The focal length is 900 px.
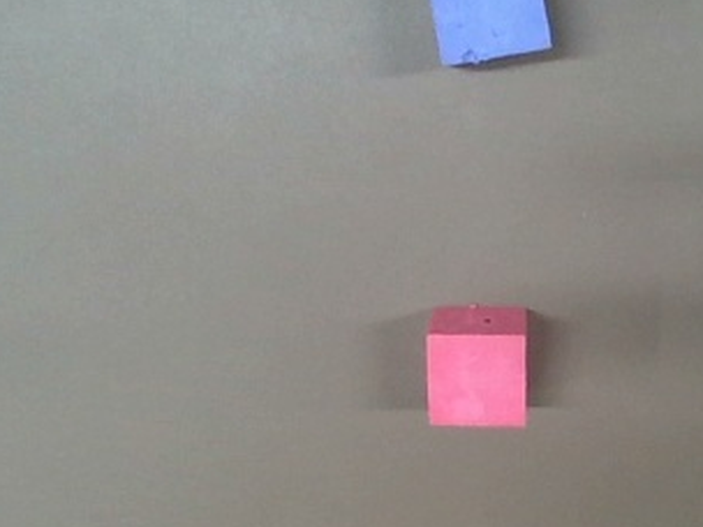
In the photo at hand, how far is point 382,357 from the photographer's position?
1.975 feet

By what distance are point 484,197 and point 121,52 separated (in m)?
0.245

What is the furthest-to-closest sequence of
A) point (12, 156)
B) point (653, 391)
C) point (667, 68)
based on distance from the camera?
point (12, 156)
point (653, 391)
point (667, 68)

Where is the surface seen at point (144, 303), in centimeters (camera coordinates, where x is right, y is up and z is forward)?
(-13.6, -2.8, 62.3)

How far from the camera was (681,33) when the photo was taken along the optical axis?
0.527 metres

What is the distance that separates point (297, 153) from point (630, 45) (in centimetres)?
21.9

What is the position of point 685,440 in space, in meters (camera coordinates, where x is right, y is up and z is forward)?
(0.225, -0.120, 0.578)

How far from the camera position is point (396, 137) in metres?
0.570

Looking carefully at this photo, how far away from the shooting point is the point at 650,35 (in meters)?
0.530

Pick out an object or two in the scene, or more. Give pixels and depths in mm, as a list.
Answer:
- red-pink cube (479,364): 534 mm
- purple-blue cube (489,1): 487 mm

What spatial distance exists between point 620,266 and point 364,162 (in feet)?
0.583

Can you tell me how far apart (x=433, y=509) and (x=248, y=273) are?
206 mm

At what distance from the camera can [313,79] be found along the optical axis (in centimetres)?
57.2

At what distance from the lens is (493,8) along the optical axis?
0.488 meters

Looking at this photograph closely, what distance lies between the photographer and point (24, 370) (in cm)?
64.9

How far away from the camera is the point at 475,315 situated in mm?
568

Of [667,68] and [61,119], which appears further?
[61,119]

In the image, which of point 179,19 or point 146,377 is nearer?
point 179,19
